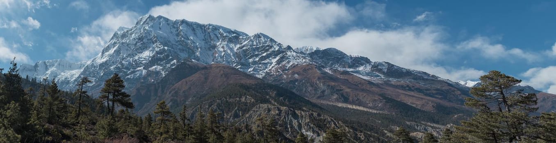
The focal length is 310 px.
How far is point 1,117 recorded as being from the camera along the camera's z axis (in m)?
22.6

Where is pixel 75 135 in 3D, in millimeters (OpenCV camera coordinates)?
(-19978, 6335, 30766)

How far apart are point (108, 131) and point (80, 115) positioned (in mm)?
27077

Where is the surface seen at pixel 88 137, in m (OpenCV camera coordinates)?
(-16.05, 5.62, 26.44)

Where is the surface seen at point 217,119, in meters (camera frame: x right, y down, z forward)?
(-15.11, 12.01, 78.38)

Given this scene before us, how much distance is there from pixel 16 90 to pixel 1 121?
2293 cm

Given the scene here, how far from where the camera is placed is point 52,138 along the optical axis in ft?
82.0

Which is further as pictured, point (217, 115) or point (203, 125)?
point (217, 115)

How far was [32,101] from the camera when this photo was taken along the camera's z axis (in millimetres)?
42000

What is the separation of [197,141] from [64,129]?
76.7 ft

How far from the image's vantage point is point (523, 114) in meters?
26.6

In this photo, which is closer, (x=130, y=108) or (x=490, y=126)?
(x=490, y=126)

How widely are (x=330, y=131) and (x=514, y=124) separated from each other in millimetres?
42592

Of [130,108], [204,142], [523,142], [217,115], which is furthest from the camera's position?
[217,115]

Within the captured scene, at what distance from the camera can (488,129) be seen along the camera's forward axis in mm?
29406

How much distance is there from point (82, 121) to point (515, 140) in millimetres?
50509

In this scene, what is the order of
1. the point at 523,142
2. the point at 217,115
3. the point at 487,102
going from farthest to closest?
the point at 217,115, the point at 487,102, the point at 523,142

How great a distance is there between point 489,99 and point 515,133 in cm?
422

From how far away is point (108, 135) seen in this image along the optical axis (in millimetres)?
30219

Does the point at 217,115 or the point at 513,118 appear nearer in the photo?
the point at 513,118

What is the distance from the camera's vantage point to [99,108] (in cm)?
7550

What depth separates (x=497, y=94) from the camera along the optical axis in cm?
2942

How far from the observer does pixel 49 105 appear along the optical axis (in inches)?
1513
